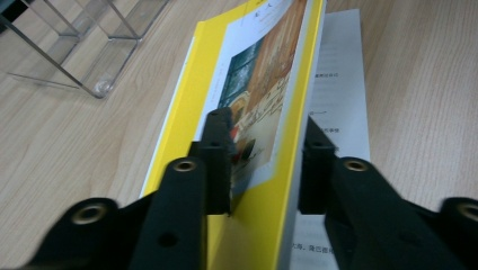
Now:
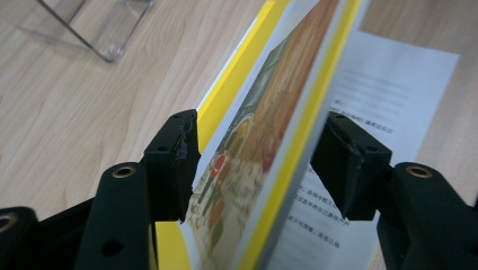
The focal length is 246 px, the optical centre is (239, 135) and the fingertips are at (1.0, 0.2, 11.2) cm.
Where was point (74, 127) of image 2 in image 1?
[61, 167]
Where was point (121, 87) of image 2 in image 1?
[111, 122]
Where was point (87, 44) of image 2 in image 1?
[78, 82]
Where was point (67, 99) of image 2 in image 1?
[54, 139]
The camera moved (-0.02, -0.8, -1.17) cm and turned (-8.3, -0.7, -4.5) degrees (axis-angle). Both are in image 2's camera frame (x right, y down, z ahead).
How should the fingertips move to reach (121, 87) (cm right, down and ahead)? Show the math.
Same point in image 1: (111, 122)
Lens distortion: small
With the camera's turn undone = (111, 122) rotated by (8.3, 0.7, 4.5) degrees = (115, 76)
Disparity in y = 76 - 87 = -11 px
Pixels from centre = 76 - 135 = -59 px
Depth = (focal length * move down - pixels from centre * move ahead) / disparity = (246 * (-0.8) - (-59) * (-1.17)) / (-11) = (-196.8 - 69.03) / (-11) = -265.83 / (-11) = 24.2 cm
Right of the camera = (x - centre x) * depth / focal length = (121 - 239) * 24.2 / 246 = -11.6 cm
Down from the camera = (y - centre y) * depth / focal length = (87 - 135) * 24.2 / 246 = -4.7 cm
Offset = (right, down, depth) - fingertips = (-11.6, -4.7, 24.2) - (1.0, 0.2, 11.2) = (-12.6, -4.9, 13.0) cm
Between the fingers? no
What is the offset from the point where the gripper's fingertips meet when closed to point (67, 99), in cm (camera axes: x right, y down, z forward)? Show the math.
Same point in image 1: (54, 139)
Lens distortion: small
With the camera's turn undone = (54, 139) rotated by (8.3, 0.7, 4.5) degrees = (58, 89)
Disparity in y = 89 - 99 = -10 px
Pixels from centre = 89 - 135 = -46 px
Depth = (focal length * move down - pixels from centre * move ahead) / disparity = (246 * (-0.8) - (-46) * (-1.17)) / (-10) = (-196.8 - 53.82) / (-10) = -250.62 / (-10) = 25.1 cm
Right of the camera ~ -17.8 cm
Down from the camera ~ -3.7 cm
Offset = (right, down, depth) - fingertips = (-17.8, -3.7, 25.1) - (1.0, 0.2, 11.2) = (-18.8, -3.9, 13.9) cm
Between the fingers? no
